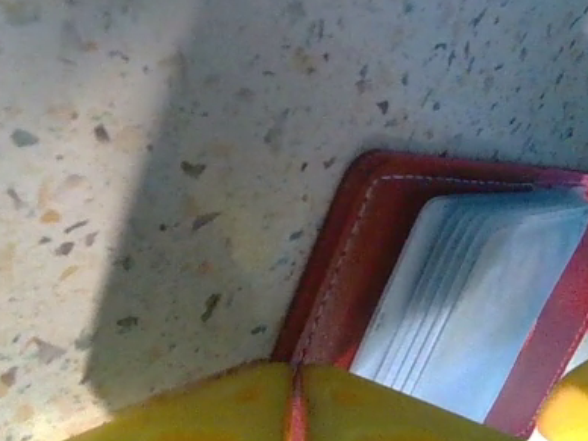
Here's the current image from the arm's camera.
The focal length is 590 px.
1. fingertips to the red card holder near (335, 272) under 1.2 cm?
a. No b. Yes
a
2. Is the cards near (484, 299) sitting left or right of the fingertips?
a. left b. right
b
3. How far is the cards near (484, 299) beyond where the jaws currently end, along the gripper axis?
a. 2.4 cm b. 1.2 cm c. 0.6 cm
a
